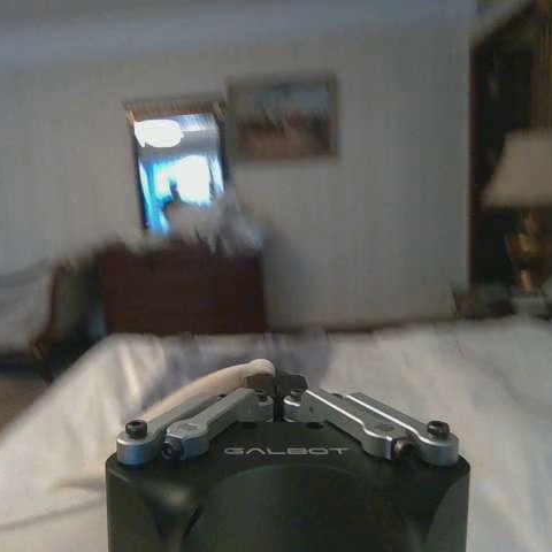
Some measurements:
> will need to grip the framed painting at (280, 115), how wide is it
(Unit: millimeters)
Probably around 774mm.
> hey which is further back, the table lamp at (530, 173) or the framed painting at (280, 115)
I think the framed painting.
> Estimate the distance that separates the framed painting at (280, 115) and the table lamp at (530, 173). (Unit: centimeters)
My estimate is 187cm.
